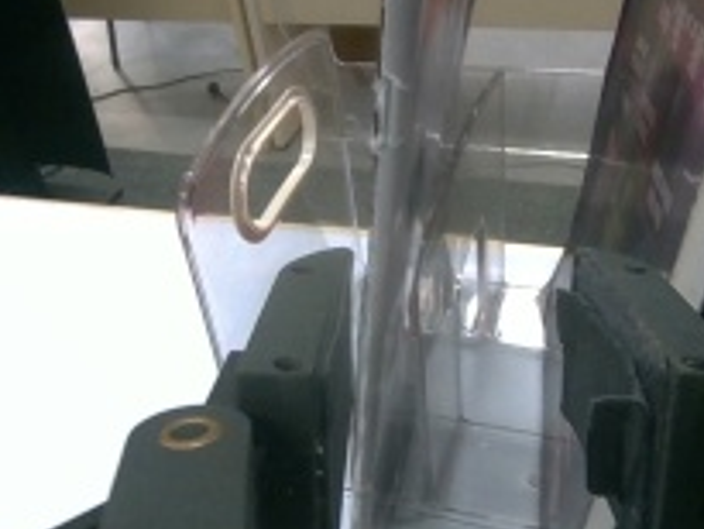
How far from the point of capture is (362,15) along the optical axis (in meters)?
1.584

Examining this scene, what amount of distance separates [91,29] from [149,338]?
254.7 cm

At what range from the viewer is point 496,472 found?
309 mm

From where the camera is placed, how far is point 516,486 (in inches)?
11.90

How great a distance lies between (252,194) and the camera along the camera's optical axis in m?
0.287

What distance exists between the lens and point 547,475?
0.997 ft

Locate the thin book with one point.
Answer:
(406, 53)

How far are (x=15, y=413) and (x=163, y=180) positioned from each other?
1526mm

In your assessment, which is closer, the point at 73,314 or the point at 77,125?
the point at 73,314

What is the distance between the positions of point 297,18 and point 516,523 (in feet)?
4.976

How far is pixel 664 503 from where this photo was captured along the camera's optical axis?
74mm

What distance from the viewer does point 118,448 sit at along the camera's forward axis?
1.144 feet

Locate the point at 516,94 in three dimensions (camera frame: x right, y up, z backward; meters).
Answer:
(0.073, 0.075, -0.325)

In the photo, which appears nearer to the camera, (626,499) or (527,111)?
(626,499)

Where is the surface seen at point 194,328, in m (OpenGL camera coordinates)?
(-0.085, -0.034, -0.410)

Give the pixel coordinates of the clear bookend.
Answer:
[259, 163]

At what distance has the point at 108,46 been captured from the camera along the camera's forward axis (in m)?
2.543

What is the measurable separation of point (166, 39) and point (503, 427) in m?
2.489

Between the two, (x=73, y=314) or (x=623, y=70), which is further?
(x=73, y=314)
